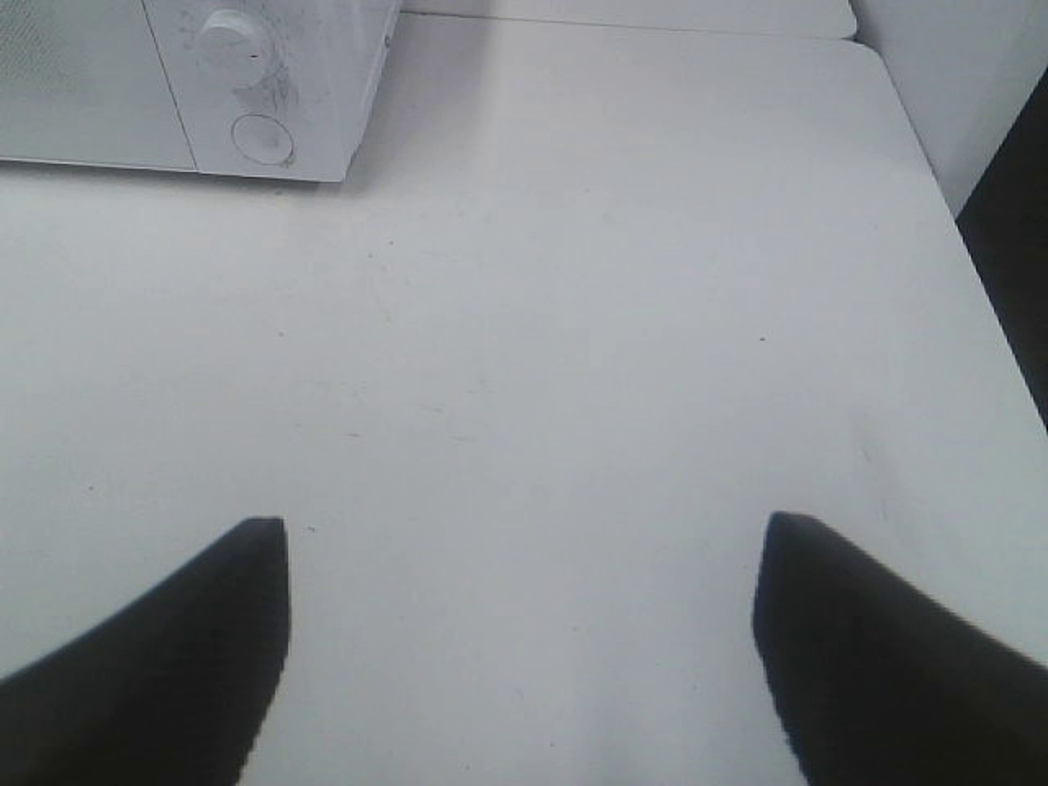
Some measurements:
Q: Suppose you trimmed away the right half of the picture. Would most of the round button @ 259,138 remain?
A: yes
Q: If the left and right halves of the photo were swapped, would the part of the microwave @ 252,89 end up in the left half?
A: no
